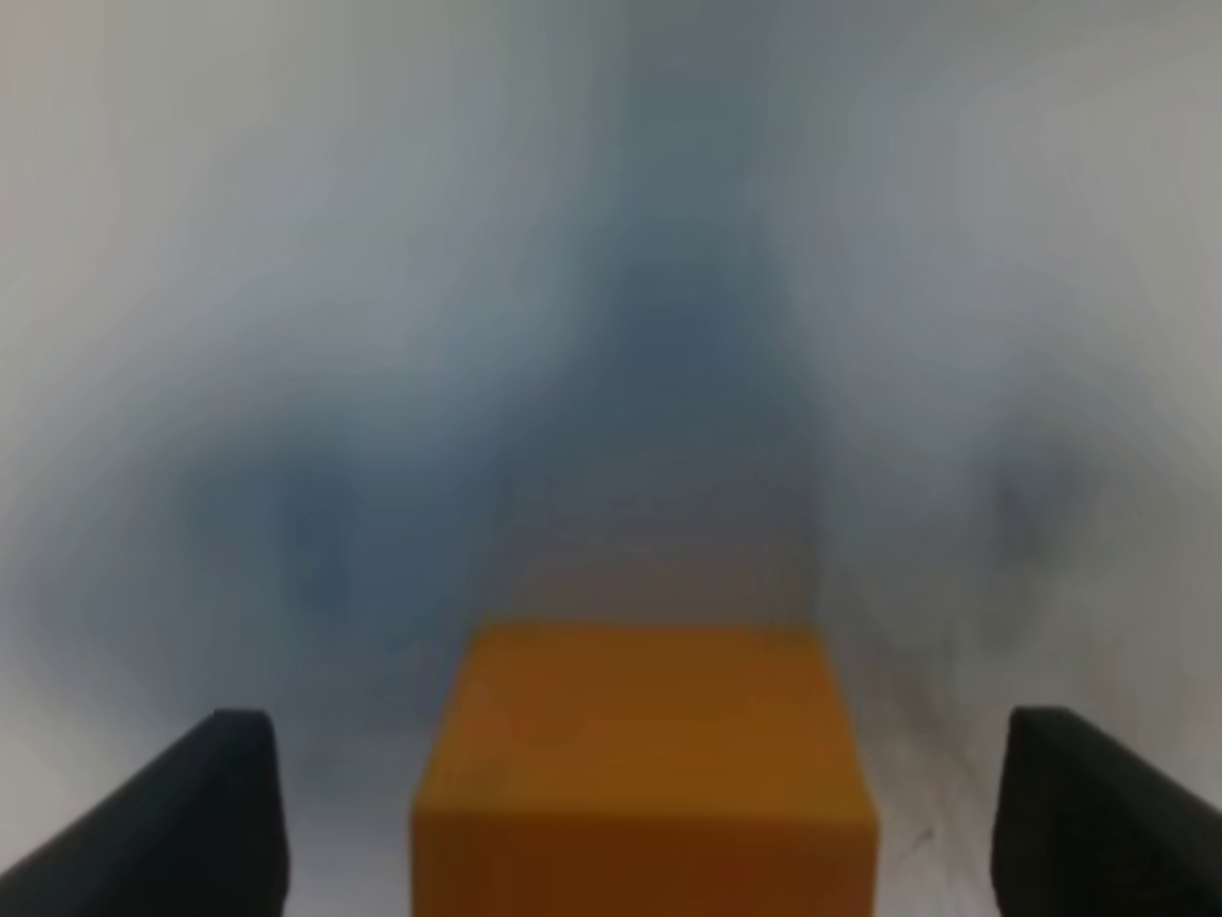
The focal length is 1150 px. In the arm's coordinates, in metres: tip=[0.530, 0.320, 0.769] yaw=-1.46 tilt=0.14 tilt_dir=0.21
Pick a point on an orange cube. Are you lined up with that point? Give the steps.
Orange cube: pixel (648, 767)
Spot straight below the gripper: (652, 748)
Gap right in the image ≈ -0.001 m
Gap up in the image ≈ 0.006 m
Image right, in the arm's axes = (cos(yaw), sin(yaw)) = (cos(-1.46), sin(-1.46)) = (0.111, -0.994)
Image up, in the arm's axes = (-sin(yaw), cos(yaw)) = (0.994, 0.111)
Move = gap right * image right + gap up * image up = -0.001 * (0.111, -0.994) + 0.006 * (0.994, 0.111) = (0.006, 0.002) m
Goal = tip + move = (0.530, 0.320) + (0.006, 0.002) = (0.536, 0.322) m
Distance to move = sqrt(0.006^2 + 0.002^2) = 0.006 m
Lined up (within 0.02 m)? 0.006 < 0.02, so yes
